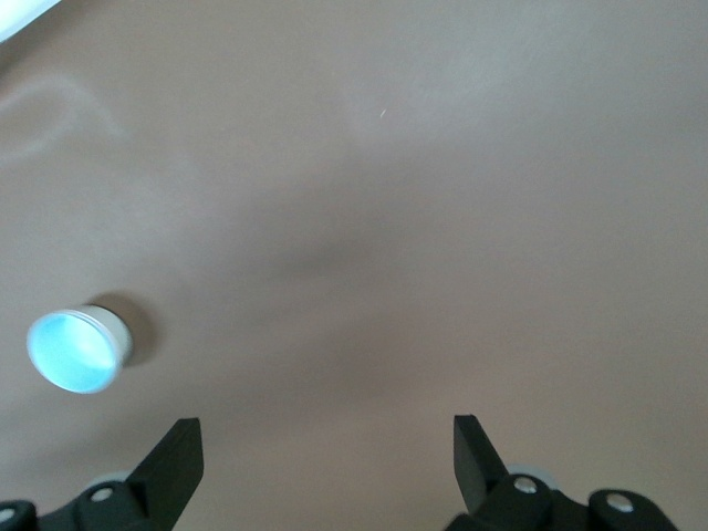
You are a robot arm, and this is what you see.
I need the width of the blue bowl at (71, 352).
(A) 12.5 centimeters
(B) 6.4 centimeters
A
